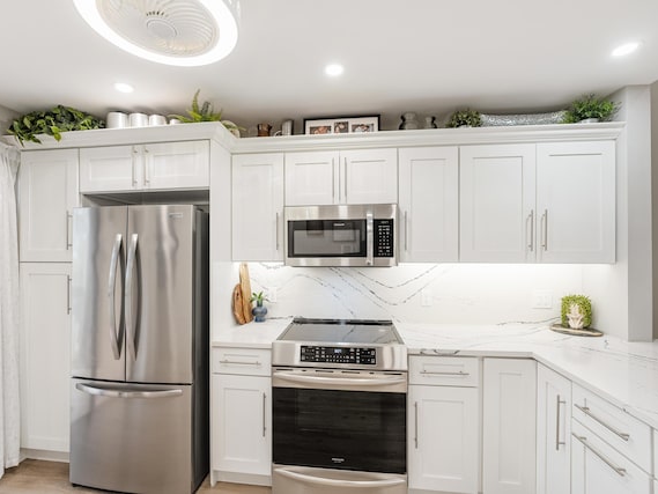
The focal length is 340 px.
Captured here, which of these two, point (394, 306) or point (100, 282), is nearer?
point (100, 282)

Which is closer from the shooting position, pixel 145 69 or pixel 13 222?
pixel 145 69

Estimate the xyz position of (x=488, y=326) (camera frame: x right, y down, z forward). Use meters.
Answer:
(1.18, 0.59, 2.62)

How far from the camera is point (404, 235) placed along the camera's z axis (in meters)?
2.43

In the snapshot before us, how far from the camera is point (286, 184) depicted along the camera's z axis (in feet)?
8.14

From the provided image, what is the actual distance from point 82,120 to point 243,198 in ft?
3.93

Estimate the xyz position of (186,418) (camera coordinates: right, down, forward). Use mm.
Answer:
(-860, 1031, 2036)

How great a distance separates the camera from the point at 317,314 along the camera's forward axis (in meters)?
2.76

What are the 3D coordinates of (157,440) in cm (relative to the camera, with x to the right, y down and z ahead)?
(-103, 116, 203)

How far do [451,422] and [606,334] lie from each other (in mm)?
1276

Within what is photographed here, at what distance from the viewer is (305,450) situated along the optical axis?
6.75 ft

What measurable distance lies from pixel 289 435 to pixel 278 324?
0.82 m

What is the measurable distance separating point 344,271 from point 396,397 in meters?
1.04

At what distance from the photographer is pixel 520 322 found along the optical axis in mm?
2642

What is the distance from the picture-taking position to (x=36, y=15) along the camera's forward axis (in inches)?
56.5

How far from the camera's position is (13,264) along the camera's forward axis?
2.25m

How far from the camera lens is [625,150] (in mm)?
2258

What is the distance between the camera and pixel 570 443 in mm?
1713

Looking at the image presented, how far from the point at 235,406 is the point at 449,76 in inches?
94.2

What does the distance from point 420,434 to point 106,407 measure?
1.91m

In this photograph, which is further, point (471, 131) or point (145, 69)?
point (471, 131)
